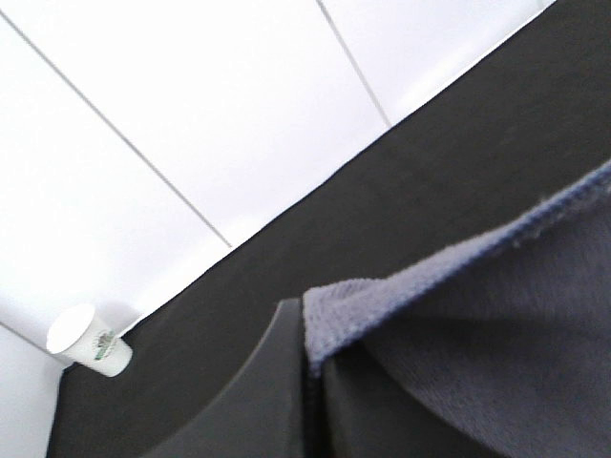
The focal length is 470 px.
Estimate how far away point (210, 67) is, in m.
0.680
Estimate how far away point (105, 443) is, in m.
0.664
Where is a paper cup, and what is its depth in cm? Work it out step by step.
Pixel: (79, 336)
Opposite edges: (54, 322), (130, 353)
Apparent size = sqrt((130 - 54)**2 + (353 - 322)**2) = 82 px
Real size ~ 12.4 cm
Distance from the camera = focal length * real size / apparent size = 470 * 12.4 / 82 = 71.1 cm
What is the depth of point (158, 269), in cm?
79.7
